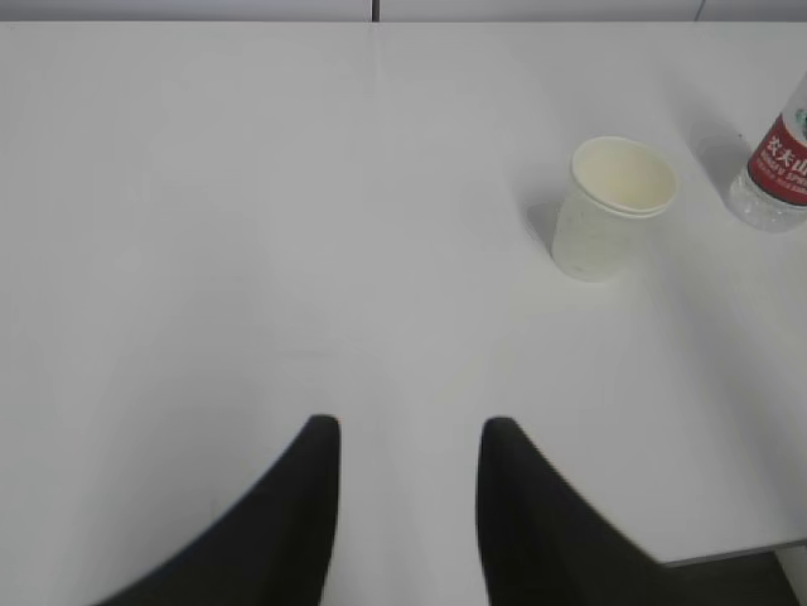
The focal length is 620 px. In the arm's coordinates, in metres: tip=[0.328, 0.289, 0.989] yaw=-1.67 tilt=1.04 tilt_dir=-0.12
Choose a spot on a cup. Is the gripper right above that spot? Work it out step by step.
Cup: pixel (610, 206)
Going straight down, the gripper lands: below the image
Error right in the image ≈ 0.130 m
Error up in the image ≈ 0.228 m
Image right, in the arm's axes = (cos(yaw), sin(yaw)) = (cos(-1.67), sin(-1.67)) = (-0.099, -0.995)
Image up, in the arm's axes = (-sin(yaw), cos(yaw)) = (0.995, -0.099)
Move = error right * image right + error up * image up = 0.130 * (-0.099, -0.995) + 0.228 * (0.995, -0.099) = (0.214, -0.152) m
Goal = tip + move = (0.328, 0.289) + (0.214, -0.152) = (0.542, 0.137) m
Distance to move = sqrt(0.214^2 + (-0.152)^2) = 0.262 m
Lined up (within 0.02 m)? 0.262 >= 0.02, so no
